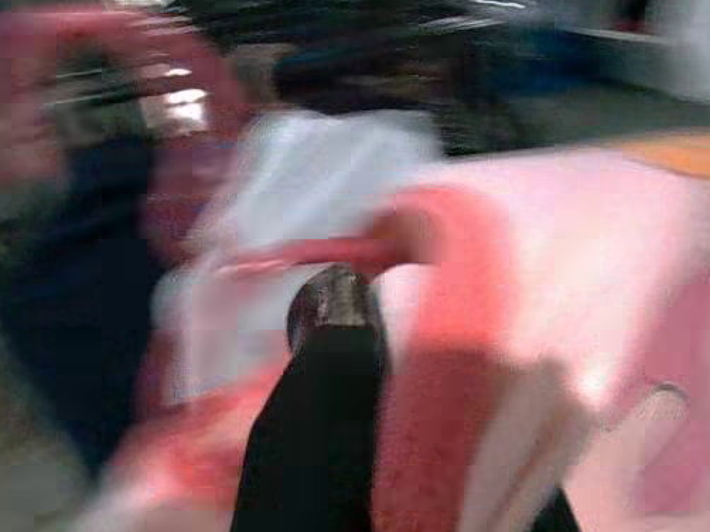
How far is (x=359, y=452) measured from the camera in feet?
0.201

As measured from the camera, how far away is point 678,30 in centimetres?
87.5

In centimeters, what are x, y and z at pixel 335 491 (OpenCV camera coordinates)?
(-0.2, 2.3, 5.8)

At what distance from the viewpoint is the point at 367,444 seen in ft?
0.203

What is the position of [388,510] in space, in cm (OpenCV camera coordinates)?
(0.3, 2.4, 5.8)

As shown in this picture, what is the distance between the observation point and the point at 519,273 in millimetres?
70

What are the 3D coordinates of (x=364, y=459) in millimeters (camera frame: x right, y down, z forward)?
(1, 20, 61)

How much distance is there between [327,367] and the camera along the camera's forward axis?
0.239 feet

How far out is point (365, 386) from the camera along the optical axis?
69mm

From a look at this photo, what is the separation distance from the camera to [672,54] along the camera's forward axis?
90.3cm

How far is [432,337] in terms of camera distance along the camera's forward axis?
0.063 m

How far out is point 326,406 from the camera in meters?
0.067
